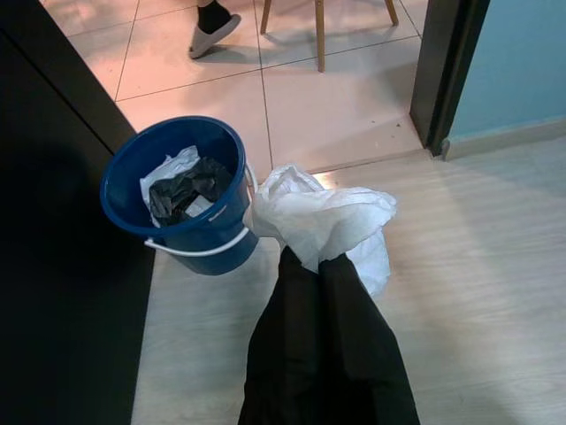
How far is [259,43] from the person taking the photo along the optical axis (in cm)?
133.9

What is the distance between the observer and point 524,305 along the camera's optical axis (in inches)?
28.46

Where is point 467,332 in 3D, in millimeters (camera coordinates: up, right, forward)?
(-236, 362, 715)

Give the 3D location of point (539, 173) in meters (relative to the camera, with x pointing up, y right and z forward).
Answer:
(0.101, 0.625, 0.881)

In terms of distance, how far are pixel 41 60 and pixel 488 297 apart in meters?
0.970

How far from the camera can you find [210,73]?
1286mm

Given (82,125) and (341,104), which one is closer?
(82,125)

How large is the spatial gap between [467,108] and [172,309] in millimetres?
824

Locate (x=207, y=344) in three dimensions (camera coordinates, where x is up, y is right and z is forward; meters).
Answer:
(-0.287, -0.172, 0.790)

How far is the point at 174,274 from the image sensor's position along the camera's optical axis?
0.886 metres

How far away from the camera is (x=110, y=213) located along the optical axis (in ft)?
2.169

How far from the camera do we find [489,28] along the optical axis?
0.649 metres

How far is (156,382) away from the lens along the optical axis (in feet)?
2.501

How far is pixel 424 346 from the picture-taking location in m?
0.714

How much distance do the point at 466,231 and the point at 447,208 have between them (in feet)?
0.237

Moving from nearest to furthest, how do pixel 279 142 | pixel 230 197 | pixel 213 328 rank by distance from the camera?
pixel 230 197 → pixel 213 328 → pixel 279 142

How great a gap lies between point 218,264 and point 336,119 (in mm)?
568

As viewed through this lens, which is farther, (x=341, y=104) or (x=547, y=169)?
(x=341, y=104)

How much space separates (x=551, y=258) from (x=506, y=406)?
1.085 ft

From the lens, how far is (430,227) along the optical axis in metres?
0.853

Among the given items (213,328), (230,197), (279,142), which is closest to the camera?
(230,197)

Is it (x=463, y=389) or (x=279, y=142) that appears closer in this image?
(x=463, y=389)

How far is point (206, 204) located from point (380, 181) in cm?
45.6
